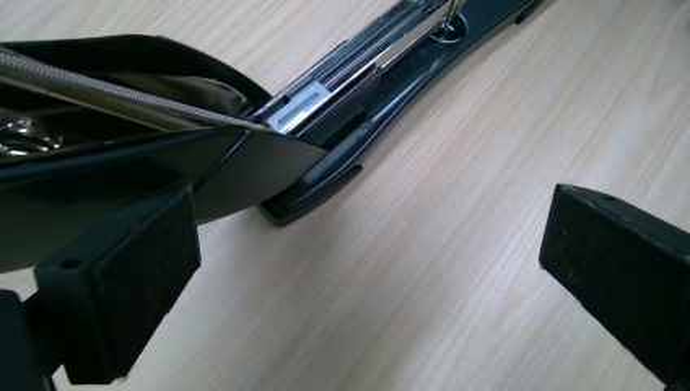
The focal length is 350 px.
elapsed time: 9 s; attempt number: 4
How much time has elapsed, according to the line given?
The elapsed time is 9 seconds.
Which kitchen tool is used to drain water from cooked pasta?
A colander
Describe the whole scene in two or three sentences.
A black stapler lies opened up on a pale wood-grain surface, showing its metal channel and spring. Two dark gripper fingers reach in from the lower left and lower right, with empty surface between them.
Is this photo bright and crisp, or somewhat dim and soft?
It is somewhat dim and soft.
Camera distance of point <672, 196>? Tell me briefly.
From the viewpoint of this photo, point <672, 196> is 0.17 m away.
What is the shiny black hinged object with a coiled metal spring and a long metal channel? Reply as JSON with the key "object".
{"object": "stapler"}
